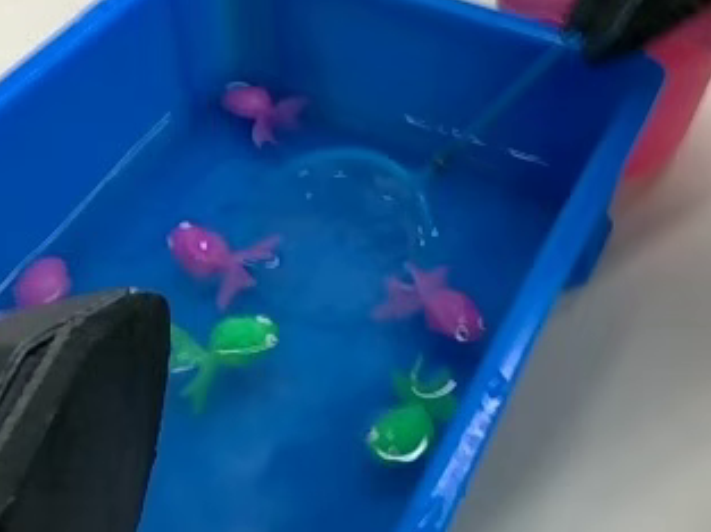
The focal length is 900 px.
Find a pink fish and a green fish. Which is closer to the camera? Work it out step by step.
Pink fish: at (453, 317), depth ≈ 32.6 cm
Green fish: at (403, 433), depth ≈ 29.4 cm
Comparison: 29.4 < 32.6
Closer to the camera: green fish
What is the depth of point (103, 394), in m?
0.076
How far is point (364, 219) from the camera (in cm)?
35.5
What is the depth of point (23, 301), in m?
0.311
